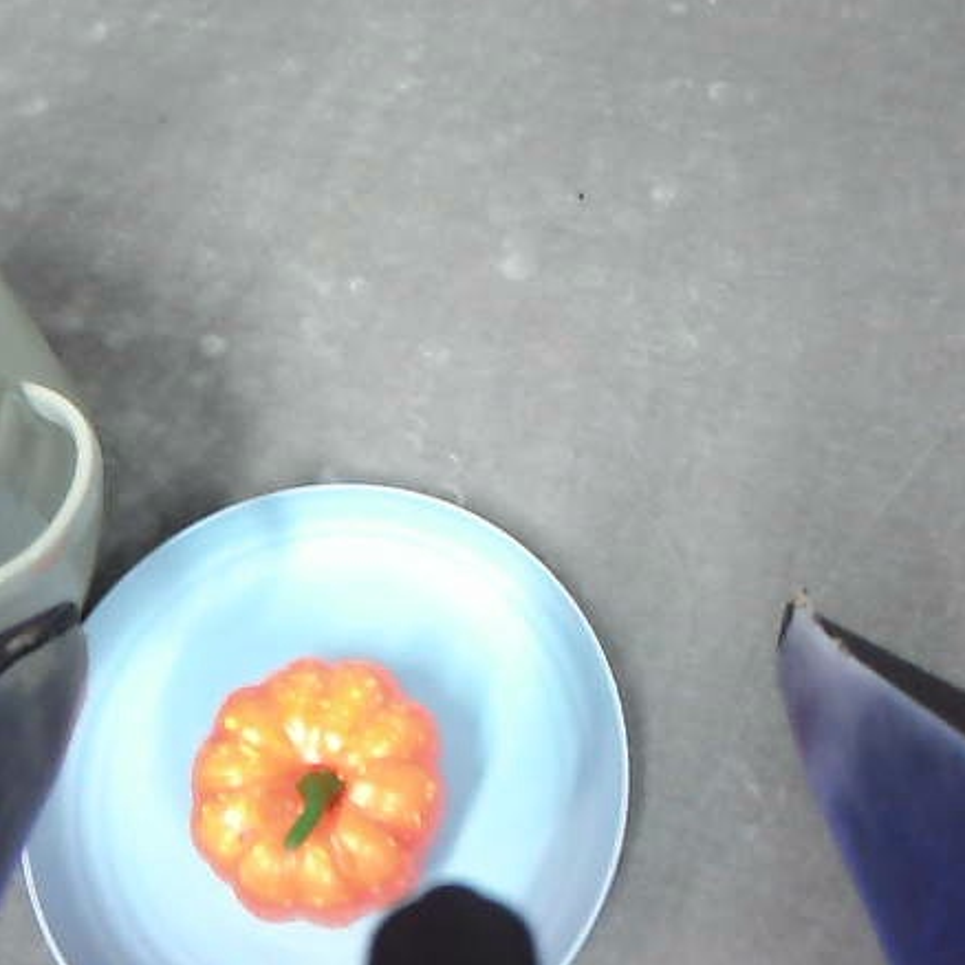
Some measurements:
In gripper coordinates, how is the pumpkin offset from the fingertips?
Left 34 mm, down 127 mm and forward 119 mm.
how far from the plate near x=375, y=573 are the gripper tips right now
255 mm.
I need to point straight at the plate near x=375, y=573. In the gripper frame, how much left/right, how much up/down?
Left 23 mm and down 117 mm.
